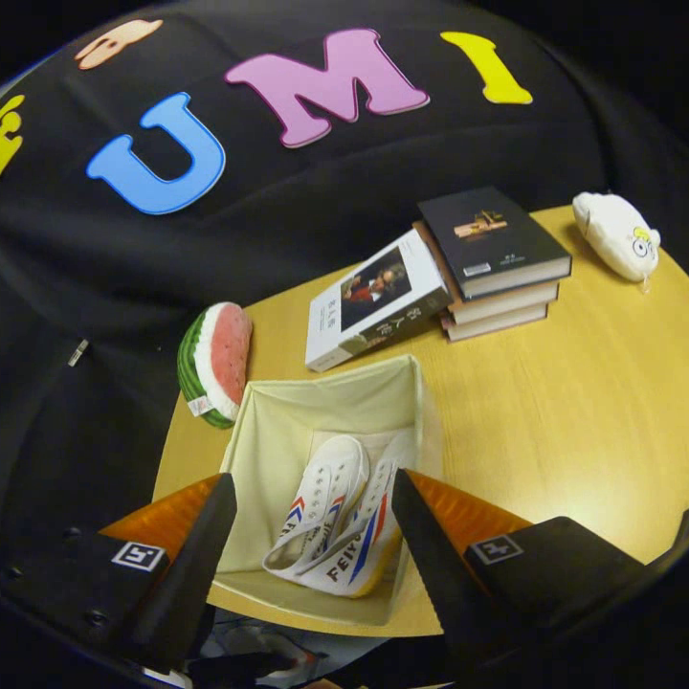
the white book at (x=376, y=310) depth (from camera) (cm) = 45.1
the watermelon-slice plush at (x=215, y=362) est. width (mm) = 139
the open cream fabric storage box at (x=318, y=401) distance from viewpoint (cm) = 35.7
